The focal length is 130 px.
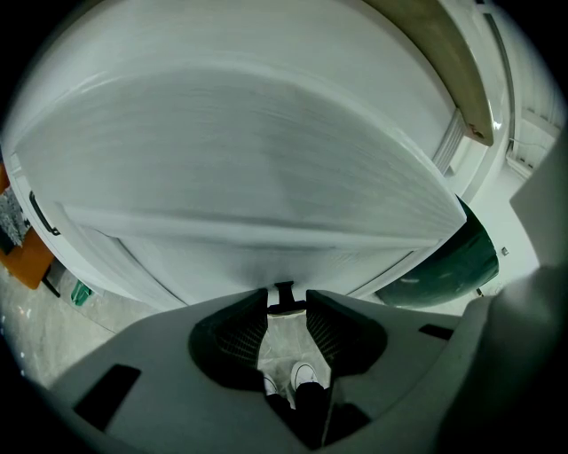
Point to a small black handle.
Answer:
[285,293]

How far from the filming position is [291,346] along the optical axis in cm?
40.0

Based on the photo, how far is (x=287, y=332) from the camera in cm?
42.9

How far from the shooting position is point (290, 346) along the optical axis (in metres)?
0.399

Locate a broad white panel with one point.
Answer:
(265, 150)
